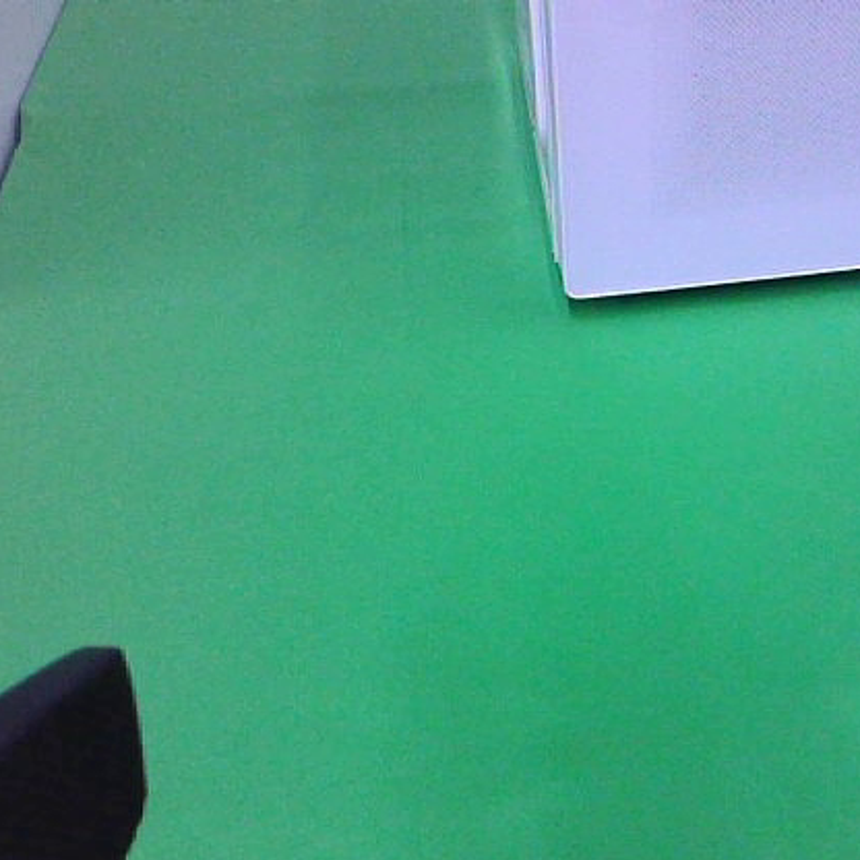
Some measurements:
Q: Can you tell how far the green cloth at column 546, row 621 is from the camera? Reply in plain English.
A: The green cloth is at a depth of 0.427 m.
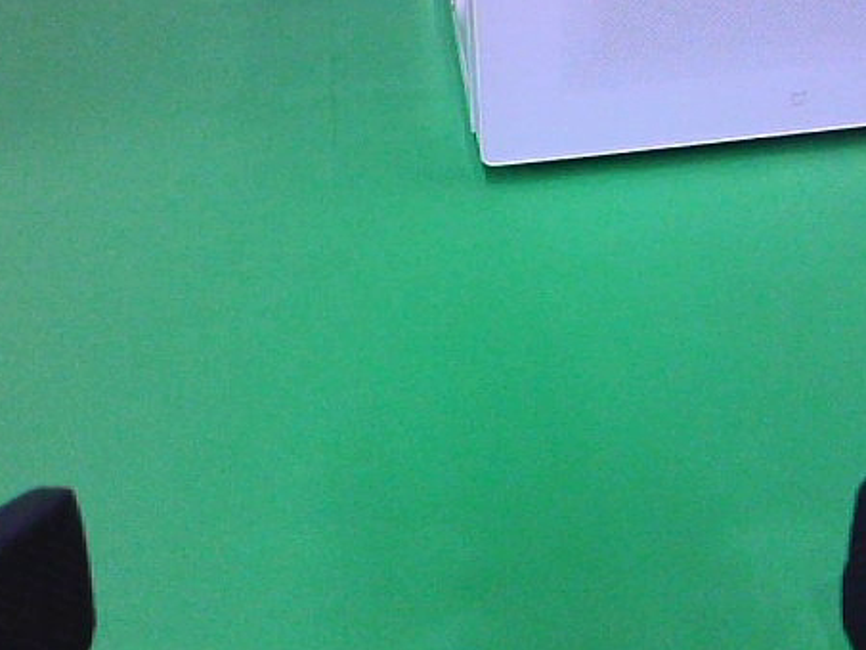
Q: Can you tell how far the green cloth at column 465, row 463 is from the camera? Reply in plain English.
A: The green cloth is at a depth of 0.430 m.
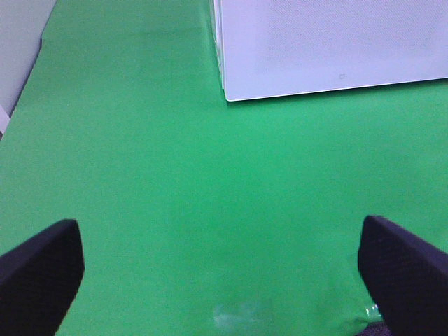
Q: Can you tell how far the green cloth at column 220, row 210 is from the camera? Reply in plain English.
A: The green cloth is at a depth of 0.430 m.
